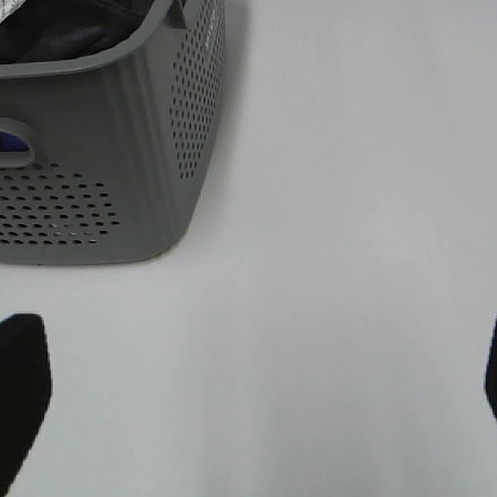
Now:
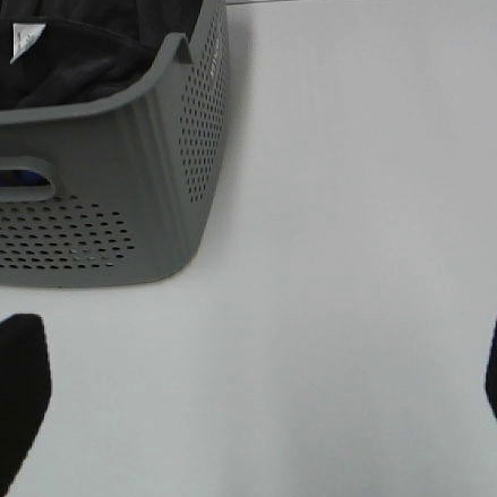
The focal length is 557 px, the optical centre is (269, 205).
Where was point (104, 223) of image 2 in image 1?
[87, 195]
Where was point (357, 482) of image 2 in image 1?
[347, 475]
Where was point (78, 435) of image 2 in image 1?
[54, 419]
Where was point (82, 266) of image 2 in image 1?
[62, 242]
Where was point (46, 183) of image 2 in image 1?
[25, 149]
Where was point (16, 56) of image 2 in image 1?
[0, 20]
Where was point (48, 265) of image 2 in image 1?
[26, 240]
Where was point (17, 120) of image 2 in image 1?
out of view
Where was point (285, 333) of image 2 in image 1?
[276, 318]
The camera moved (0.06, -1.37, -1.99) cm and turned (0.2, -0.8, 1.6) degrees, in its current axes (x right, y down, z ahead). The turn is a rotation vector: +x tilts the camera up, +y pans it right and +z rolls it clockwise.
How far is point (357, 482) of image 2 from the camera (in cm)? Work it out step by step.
In image 1: (347, 475)
Lens distortion: small
Corrected for the turn = (347, 475) rotated by (-0.2, 0.8, -1.6) degrees = (363, 476)
Disparity in x = 363 - 357 = 6 px, too small to triangulate
Depth ≈ 35.0 cm
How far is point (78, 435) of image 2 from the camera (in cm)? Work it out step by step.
In image 1: (54, 419)
Lens distortion: small
Corrected for the turn = (54, 419) rotated by (-0.2, 0.8, -1.6) degrees = (69, 426)
Disparity in x = 69 - 78 = -9 px, too small to triangulate
Depth ≈ 38.0 cm
